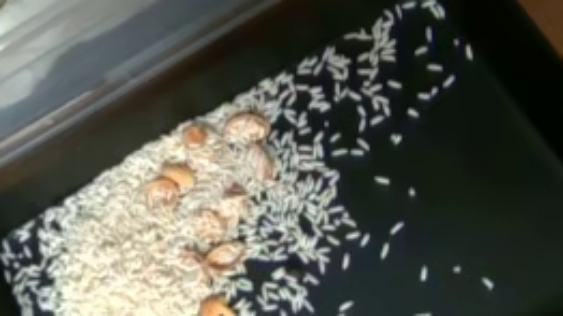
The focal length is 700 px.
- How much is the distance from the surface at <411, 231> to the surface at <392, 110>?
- About 5.5 cm
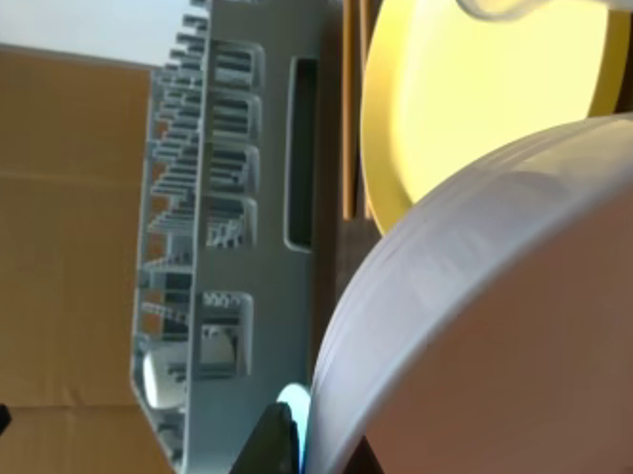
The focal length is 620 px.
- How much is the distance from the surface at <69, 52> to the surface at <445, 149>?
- About 93.2 cm
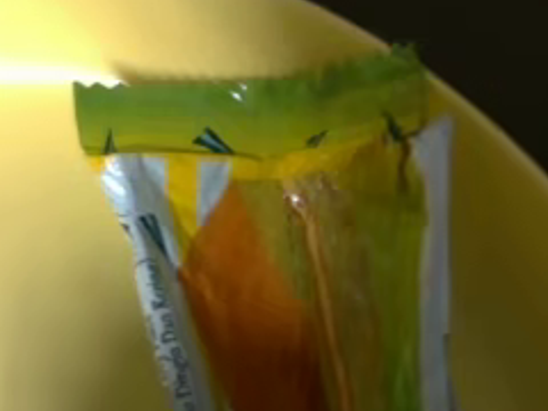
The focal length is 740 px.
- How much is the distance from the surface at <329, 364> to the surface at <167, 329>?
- About 2.3 cm
